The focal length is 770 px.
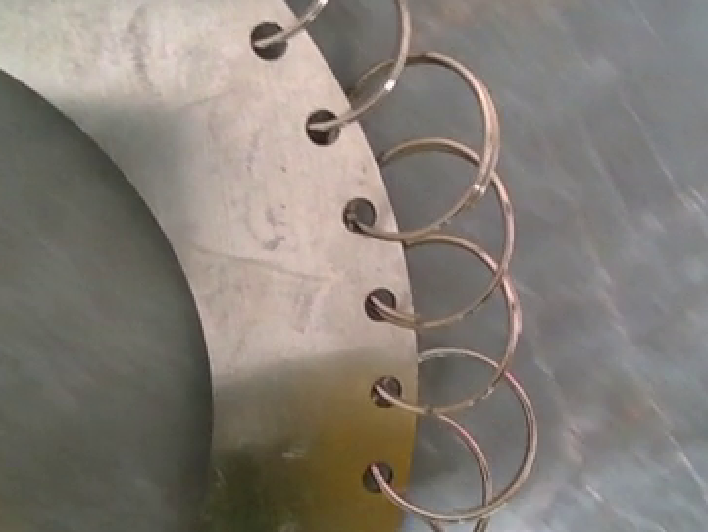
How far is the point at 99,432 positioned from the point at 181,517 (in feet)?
0.051

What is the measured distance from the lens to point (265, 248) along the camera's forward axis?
94 mm

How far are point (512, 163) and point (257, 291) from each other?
0.136 ft

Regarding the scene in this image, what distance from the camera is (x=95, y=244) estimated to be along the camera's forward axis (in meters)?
0.091

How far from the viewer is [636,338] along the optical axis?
0.396 ft

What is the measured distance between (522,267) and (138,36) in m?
0.060

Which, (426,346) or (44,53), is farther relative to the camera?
(426,346)

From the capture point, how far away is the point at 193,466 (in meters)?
0.097

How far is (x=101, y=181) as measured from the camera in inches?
3.56

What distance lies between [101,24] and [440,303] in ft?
0.181

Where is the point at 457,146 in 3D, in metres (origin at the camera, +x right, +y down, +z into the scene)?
(0.014, -0.016, 0.106)

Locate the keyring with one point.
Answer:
[269,307]

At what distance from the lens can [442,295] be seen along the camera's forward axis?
0.108m

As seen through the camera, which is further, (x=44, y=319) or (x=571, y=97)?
(x=571, y=97)

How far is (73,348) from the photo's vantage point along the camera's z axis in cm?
9.1

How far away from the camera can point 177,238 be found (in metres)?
0.092

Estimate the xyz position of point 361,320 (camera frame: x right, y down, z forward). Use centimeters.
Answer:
(0.1, 0.7, 9.8)
